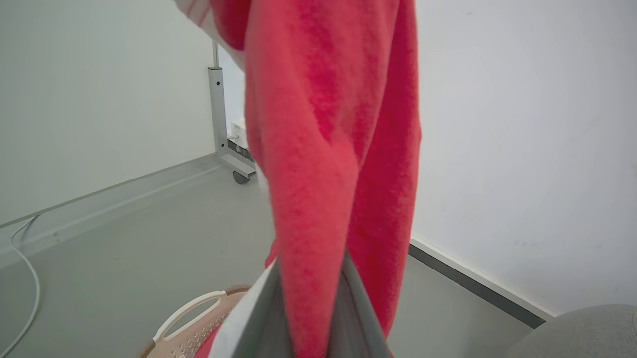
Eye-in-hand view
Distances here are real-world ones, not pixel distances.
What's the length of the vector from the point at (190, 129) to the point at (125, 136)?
Around 18.6 centimeters
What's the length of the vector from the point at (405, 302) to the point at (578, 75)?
Around 57.2 centimeters
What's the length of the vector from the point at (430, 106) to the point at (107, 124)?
Around 80.2 centimeters
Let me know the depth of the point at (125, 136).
Around 64.1 centimeters
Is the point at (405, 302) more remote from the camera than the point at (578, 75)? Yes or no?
Yes
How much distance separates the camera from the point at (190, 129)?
Around 78.0 centimeters
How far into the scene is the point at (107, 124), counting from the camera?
Around 59.6 centimeters
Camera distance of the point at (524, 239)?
Around 55.6 centimeters
